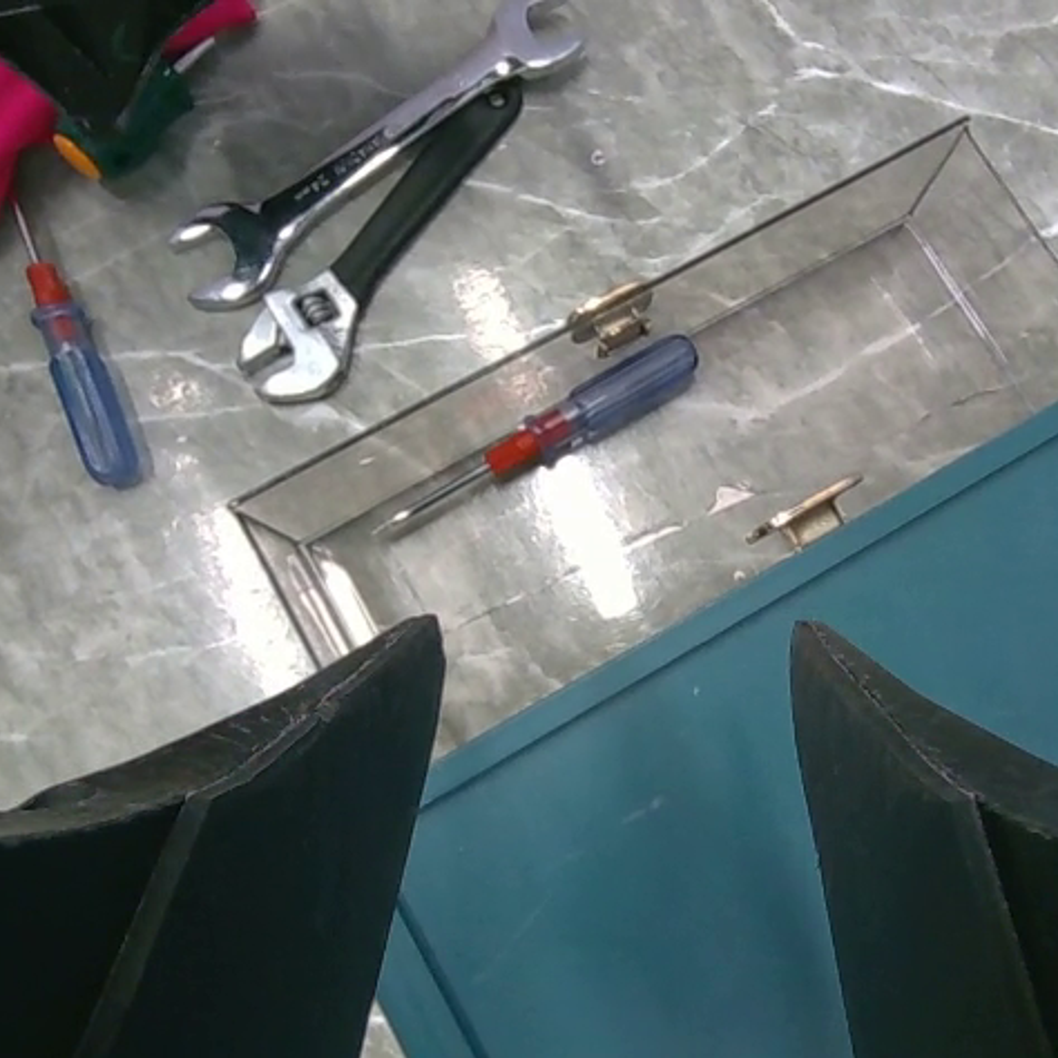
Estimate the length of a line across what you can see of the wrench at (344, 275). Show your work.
Physical size ≈ 15.8 cm
Endpoints: (264, 396), (448, 119)
Size in pixels = sqrt((448 - 264)^2 + (396 - 119)^2) = 333 px
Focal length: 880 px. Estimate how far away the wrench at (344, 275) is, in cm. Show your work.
Depth = focal length * physical size / size in pixels = 880 * 15.8 / 333 = 41.8 cm
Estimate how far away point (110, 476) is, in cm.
37.0
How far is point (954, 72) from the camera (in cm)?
44.3
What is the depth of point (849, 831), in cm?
10.4
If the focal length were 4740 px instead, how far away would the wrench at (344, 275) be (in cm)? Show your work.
Depth = focal length * physical size / size in pixels = 4740 * 15.8 / 333 = 224.9 cm
